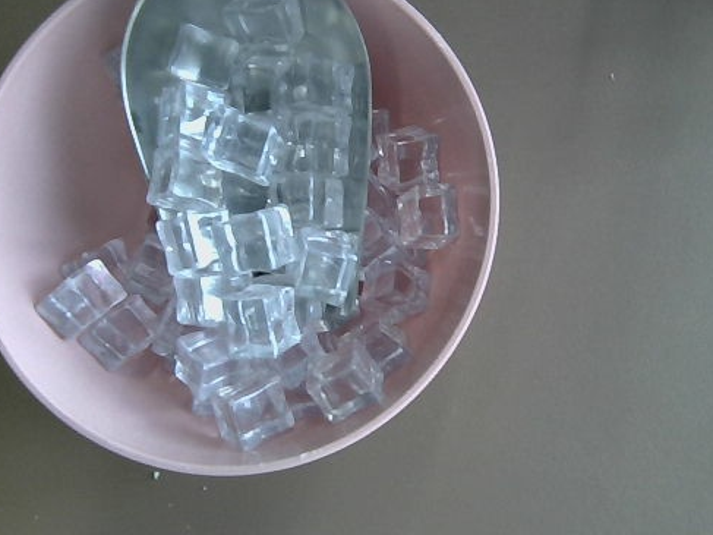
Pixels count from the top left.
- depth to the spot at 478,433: 335 millimetres
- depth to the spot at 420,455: 336 millimetres
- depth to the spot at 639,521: 326 millimetres
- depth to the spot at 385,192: 300 millimetres
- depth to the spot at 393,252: 294 millimetres
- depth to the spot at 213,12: 265 millimetres
